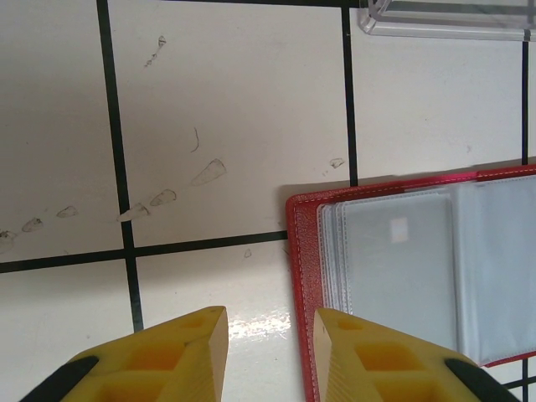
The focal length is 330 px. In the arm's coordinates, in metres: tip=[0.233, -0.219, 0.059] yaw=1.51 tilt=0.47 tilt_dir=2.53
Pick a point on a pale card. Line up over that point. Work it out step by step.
Pale card: pixel (399, 230)
Going straight down, the gripper lands at: (239, 275)
Error right in the picture ≈ 0.072 m
Error up in the picture ≈ 0.018 m
Picture right, in the arm's axes = (cos(yaw), sin(yaw)) = (cos(1.51), sin(1.51)) = (0.061, 0.998)
Picture up, in the arm's axes = (-sin(yaw), cos(yaw)) = (-0.998, 0.061)
Move = error right * picture right + error up * picture up = 0.072 * (0.061, 0.998) + 0.018 * (-0.998, 0.061) = (-0.014, 0.073) m
New position = tip + move = (0.233, -0.219) + (-0.014, 0.073) = (0.219, -0.146) m
Length of the move = sqrt((-0.014)^2 + 0.073^2) = 0.074 m
Already lined up (within 0.02 m)? 0.074 >= 0.02, so no
